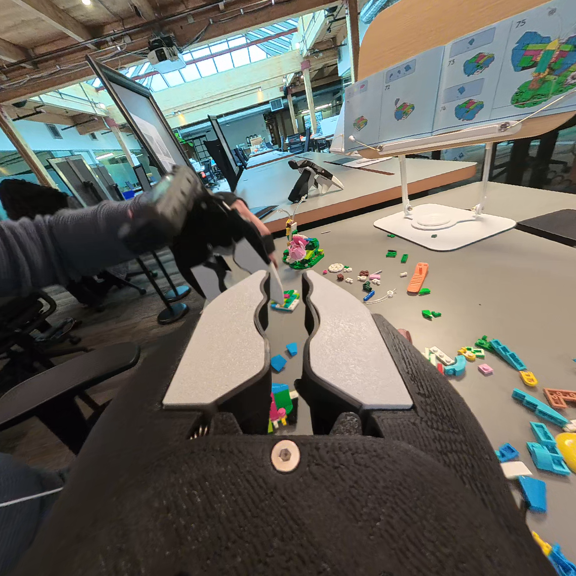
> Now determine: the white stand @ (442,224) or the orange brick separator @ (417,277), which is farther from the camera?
the white stand
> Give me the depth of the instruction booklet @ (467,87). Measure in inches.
approx. 14.8 inches
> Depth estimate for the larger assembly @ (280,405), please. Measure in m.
approx. 0.241 metres
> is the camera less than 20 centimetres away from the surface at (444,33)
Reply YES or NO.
NO
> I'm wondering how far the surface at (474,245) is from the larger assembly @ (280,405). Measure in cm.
approx. 41.2 centimetres
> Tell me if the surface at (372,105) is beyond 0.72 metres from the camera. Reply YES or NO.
NO
